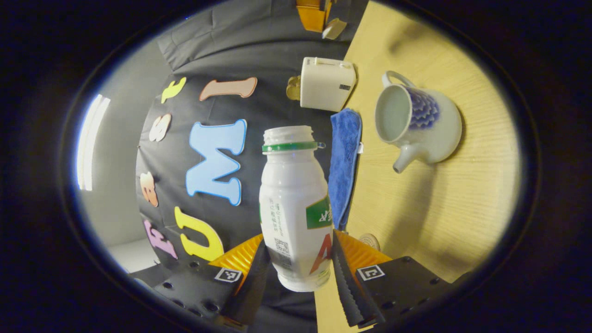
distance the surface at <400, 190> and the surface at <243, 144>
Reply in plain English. The estimated distance from the surface at <243, 144> to the surface at <400, 190> is 0.557 metres.
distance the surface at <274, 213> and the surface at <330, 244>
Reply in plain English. The estimated distance from the surface at <330, 244> to the surface at <274, 213> is 0.058 metres.
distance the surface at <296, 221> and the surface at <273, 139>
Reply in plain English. The estimated distance from the surface at <273, 139> to the surface at <296, 221> is 0.065 metres.
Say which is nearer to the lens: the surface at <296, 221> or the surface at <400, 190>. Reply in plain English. Comparing how far the surface at <296, 221> and the surface at <400, 190> are from the camera, the nearer is the surface at <296, 221>.
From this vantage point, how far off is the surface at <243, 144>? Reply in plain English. From the viewpoint of this photo, the surface at <243, 144> is 0.566 metres away.
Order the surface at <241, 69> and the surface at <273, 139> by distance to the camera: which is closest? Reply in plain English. In the depth comparison of the surface at <241, 69> and the surface at <273, 139>, the closer one is the surface at <273, 139>.
